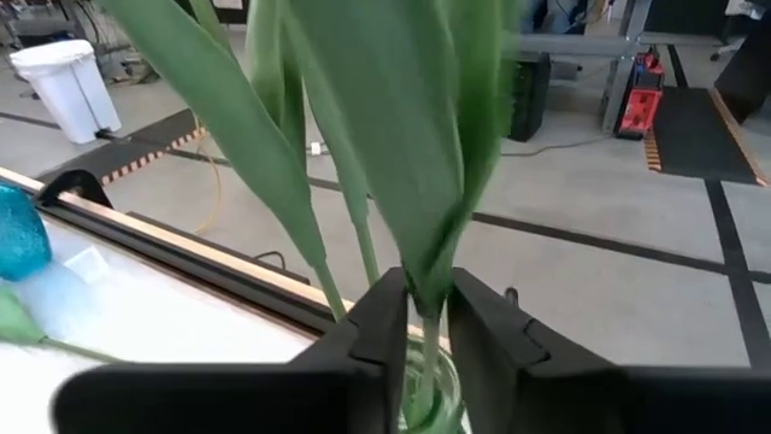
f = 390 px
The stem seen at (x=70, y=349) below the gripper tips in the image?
Yes.

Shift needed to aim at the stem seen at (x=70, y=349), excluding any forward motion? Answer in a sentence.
The horizontal and vertical correction to target the stem seen at (x=70, y=349) is 28.8 centimetres left and 16.7 centimetres down.

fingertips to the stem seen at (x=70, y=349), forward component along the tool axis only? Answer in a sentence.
The approach-axis offset between the TCP and the stem seen at (x=70, y=349) is 17.8 centimetres.

